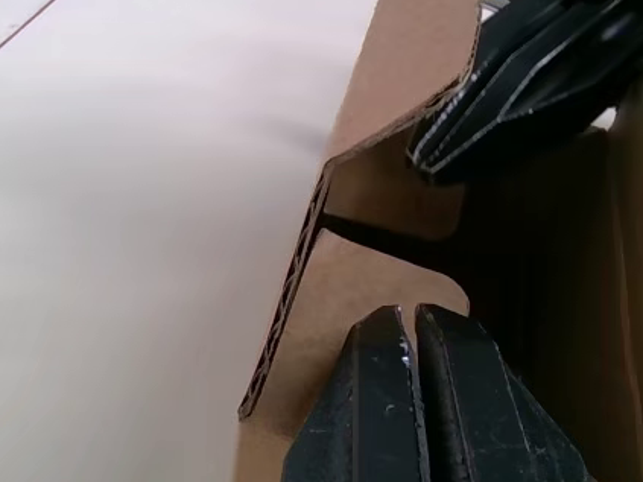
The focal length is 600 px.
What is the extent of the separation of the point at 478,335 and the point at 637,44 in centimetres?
8.4

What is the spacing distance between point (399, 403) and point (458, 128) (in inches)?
2.57

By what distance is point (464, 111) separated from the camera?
11.6cm

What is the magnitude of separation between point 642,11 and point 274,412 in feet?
0.368

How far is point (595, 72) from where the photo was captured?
0.121 meters

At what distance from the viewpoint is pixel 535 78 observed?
11.8 cm

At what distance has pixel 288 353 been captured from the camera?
0.092m

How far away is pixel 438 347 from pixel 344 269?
0.032m

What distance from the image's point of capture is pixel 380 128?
3.32 inches

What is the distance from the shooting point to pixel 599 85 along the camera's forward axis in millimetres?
121

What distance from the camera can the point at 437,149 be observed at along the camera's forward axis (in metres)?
0.114

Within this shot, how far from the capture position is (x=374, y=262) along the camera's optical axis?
10.7 cm

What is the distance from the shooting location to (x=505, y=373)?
0.070 meters

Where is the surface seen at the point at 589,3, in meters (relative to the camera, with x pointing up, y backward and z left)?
(0.052, -0.129, -0.058)

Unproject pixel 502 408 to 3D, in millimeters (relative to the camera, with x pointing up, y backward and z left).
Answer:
(-19, -64, -20)

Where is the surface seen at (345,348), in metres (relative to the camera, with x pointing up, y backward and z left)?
(-0.014, -0.077, -0.003)
